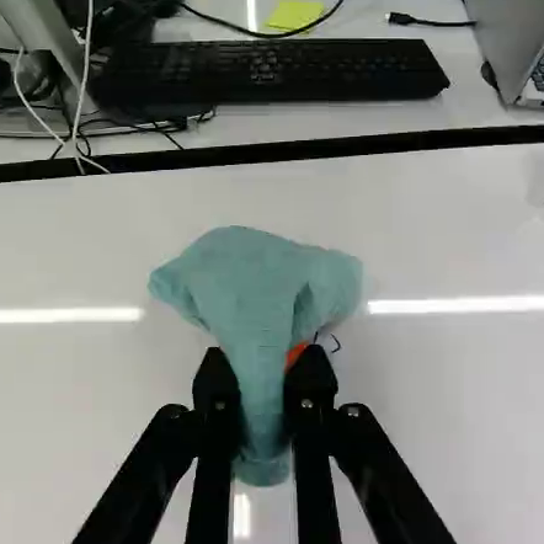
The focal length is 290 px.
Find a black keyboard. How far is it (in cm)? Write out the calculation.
Position in the image: (270, 69)
Opposite edges: (98, 75), (439, 67)
Span in pixels = √((439 - 98)² + (75 - 67)²) = 341 px
True span ≈ 43.3 cm
Depth = focal length × true span / span in pixels = 290 × 43.3 / 341 = 36.8 cm
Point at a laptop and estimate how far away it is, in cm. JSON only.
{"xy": [536, 30], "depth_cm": 29.6}
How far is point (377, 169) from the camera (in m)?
0.336
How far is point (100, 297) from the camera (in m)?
0.285
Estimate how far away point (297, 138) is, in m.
0.357
